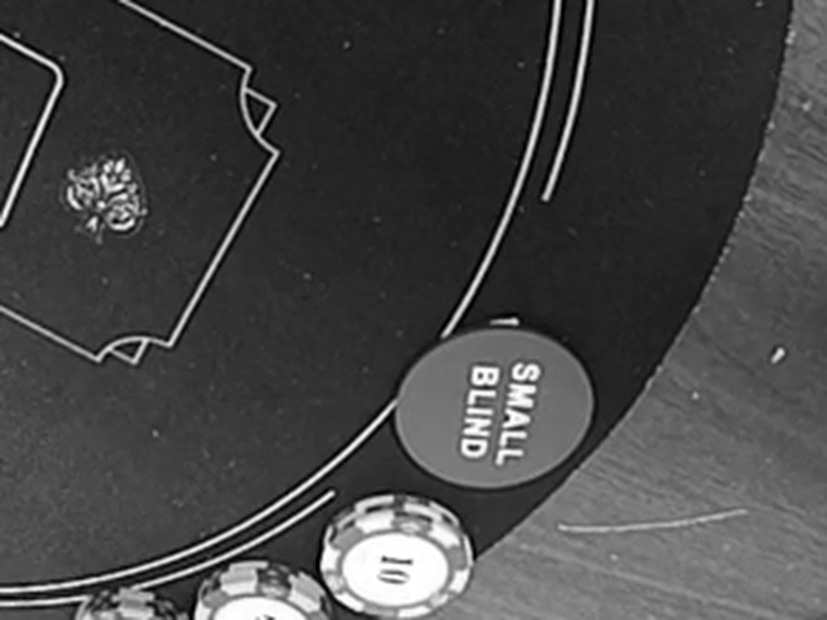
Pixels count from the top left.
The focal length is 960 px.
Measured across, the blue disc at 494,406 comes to 4.8 cm.
